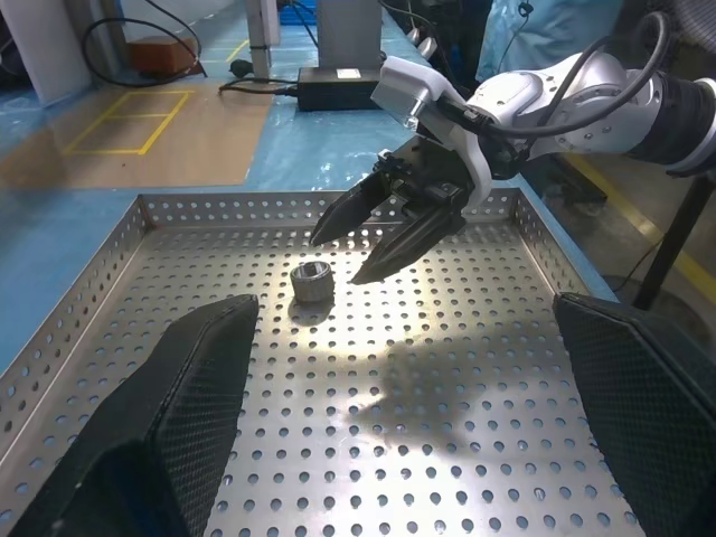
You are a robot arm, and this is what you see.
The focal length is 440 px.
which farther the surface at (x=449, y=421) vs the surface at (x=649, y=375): the surface at (x=449, y=421)
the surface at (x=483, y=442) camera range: 26 cm
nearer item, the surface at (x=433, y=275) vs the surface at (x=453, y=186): the surface at (x=453, y=186)
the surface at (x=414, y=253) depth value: 29 cm
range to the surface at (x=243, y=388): 9 cm
